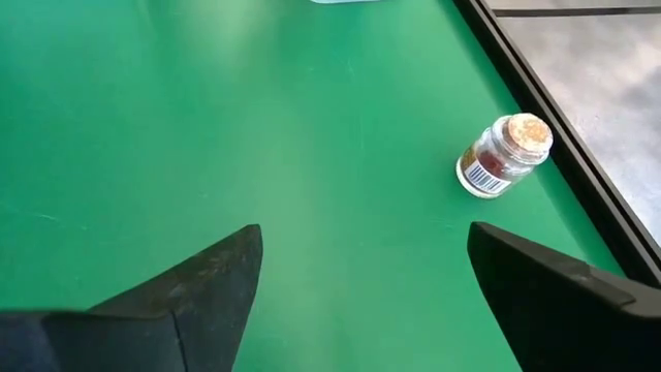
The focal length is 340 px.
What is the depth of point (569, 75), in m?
1.69
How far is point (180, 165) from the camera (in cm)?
22.2
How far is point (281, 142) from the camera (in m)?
0.24
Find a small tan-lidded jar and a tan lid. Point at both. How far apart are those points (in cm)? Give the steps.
Small tan-lidded jar: pixel (510, 149), depth: about 21.0 cm
Tan lid: pixel (529, 130), depth: about 21.0 cm
Offset across the image: about 1.6 cm
Depth offset = 21.0 - 21.0 = 0.0 cm
Distance = sqrt(offset across the image^2 + depth offset^2) = sqrt(1.6^2 + 0.0^2) = 1.6 cm
